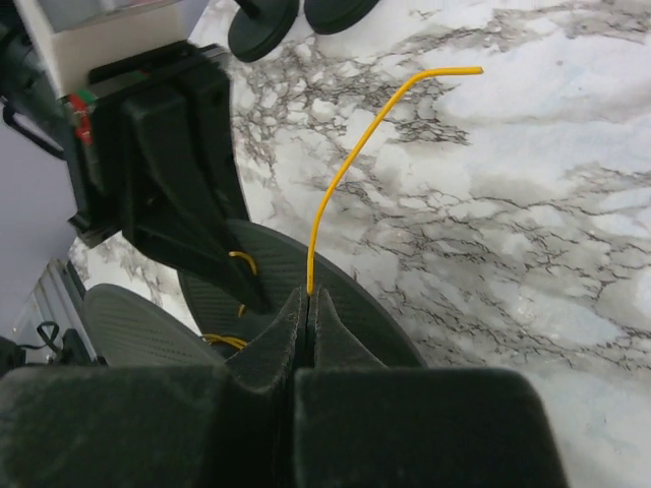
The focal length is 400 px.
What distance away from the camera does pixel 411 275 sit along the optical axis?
11.76 inches

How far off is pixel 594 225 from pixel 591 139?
5.9 cm

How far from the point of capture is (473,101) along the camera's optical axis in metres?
0.313

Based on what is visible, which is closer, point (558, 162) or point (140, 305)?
point (140, 305)

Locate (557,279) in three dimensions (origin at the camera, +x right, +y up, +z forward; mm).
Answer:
(141, -20, 243)

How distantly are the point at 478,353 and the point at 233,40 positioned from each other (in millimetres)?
494

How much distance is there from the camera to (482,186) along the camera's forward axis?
0.945 feet

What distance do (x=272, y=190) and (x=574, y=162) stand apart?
271mm

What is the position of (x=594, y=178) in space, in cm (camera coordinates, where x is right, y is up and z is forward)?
(16.7, 4.2, 24.7)

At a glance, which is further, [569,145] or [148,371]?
[569,145]

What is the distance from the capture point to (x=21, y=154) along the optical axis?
599mm

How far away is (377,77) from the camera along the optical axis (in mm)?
381

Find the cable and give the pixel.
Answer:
(343, 170)

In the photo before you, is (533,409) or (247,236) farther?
(247,236)

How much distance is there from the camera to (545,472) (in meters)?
0.029

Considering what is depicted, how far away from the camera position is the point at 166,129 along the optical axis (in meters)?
0.157

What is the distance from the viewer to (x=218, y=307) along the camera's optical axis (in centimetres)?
25.2

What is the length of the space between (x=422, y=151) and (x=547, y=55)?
0.364 ft
